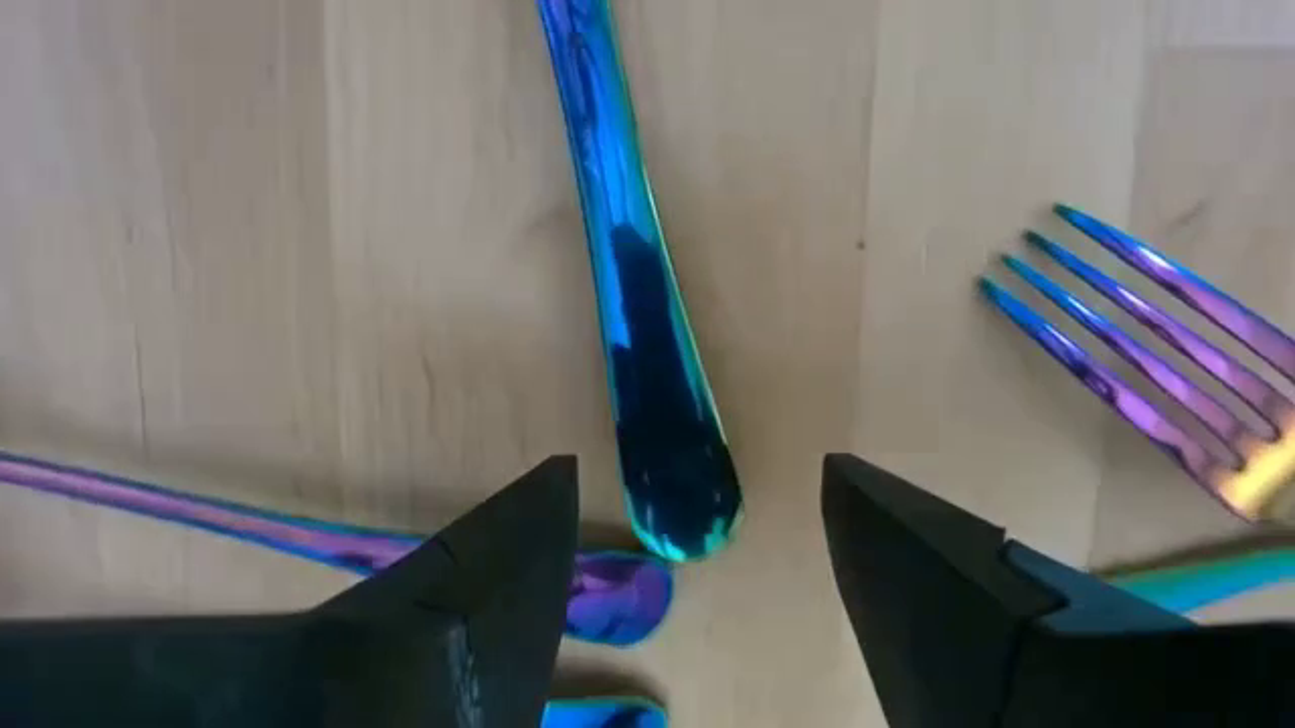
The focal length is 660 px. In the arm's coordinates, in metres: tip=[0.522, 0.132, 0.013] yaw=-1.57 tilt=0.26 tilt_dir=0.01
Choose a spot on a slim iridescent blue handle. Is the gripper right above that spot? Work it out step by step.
Slim iridescent blue handle: at (644, 352)
Where the gripper would land: (713, 481)
Offset right in the image: about -0.012 m
Offset up in the image: about 0.022 m
Image right, in the arm's axes = (cos(yaw), sin(yaw)) = (cos(-1.57), sin(-1.57)) = (0.001, -1.000)
Image up, in the arm's axes = (-sin(yaw), cos(yaw)) = (1.000, 0.001)
Move = offset right * image right + offset up * image up = -0.012 * (0.001, -1.000) + 0.022 * (1.000, 0.001) = (0.022, 0.012) m
New position = tip + move = (0.522, 0.132) + (0.022, 0.012) = (0.544, 0.144) m
Length of the move = sqrt(0.022^2 + 0.012^2) = 0.025 m
Lined up (within 0.02 m)? 0.025 >= 0.02, so no
